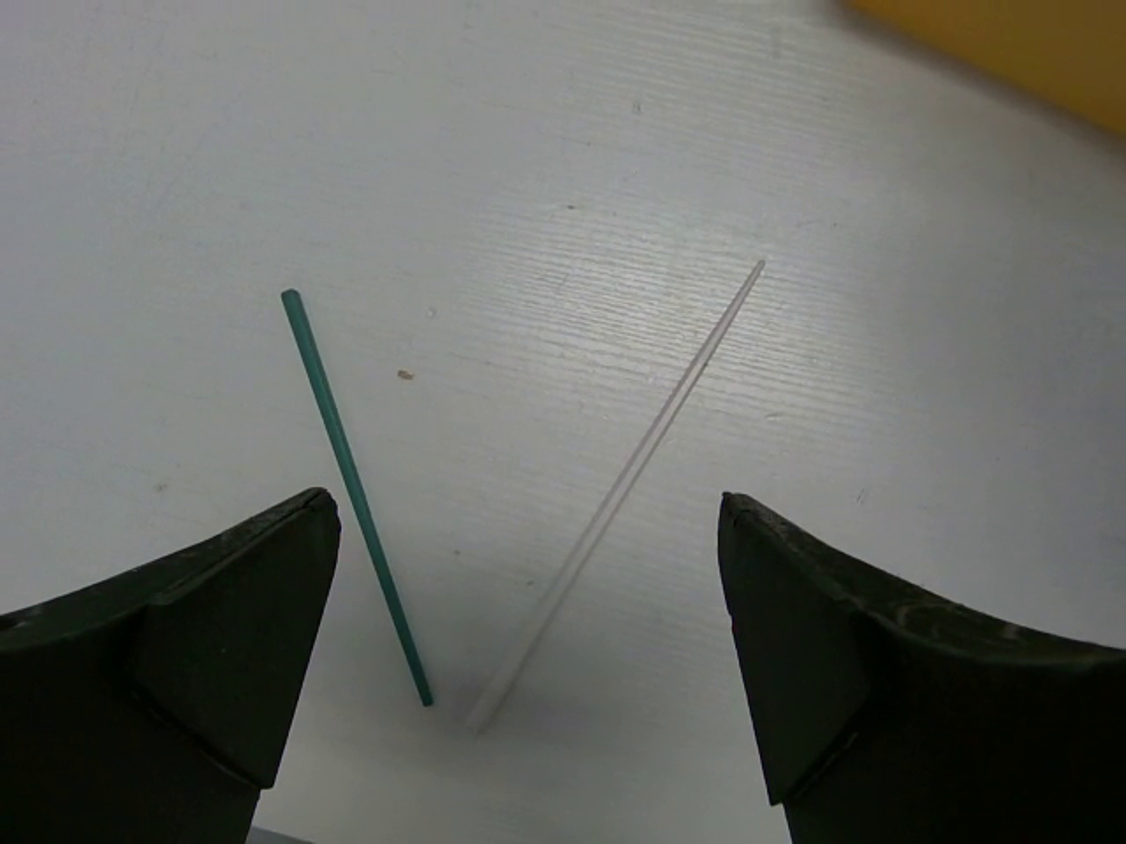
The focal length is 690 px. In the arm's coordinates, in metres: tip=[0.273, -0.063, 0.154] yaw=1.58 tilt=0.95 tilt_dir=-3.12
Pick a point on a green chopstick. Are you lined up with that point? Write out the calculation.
Green chopstick: at (294, 308)
Going straight down, the gripper lands at: (545, 490)
Gap right in the image ≈ -0.110 m
Gap up in the image ≈ 0.080 m
Image right, in the arm's axes = (cos(yaw), sin(yaw)) = (cos(1.58), sin(1.58)) = (-0.009, 1.000)
Image up, in the arm's axes = (-sin(yaw), cos(yaw)) = (-1.000, -0.009)
Move = gap right × image right + gap up × image up = -0.110 × (-0.009, 1.000) + 0.080 × (-1.000, -0.009) = (-0.079, -0.111) m
Goal = tip + move = (0.273, -0.063) + (-0.079, -0.111) = (0.194, -0.174) m
Length of the move = √((-0.079)² + (-0.111)²) = 0.136 m
Lined up (within 0.02 m)? 0.136 ≥ 0.02, so no
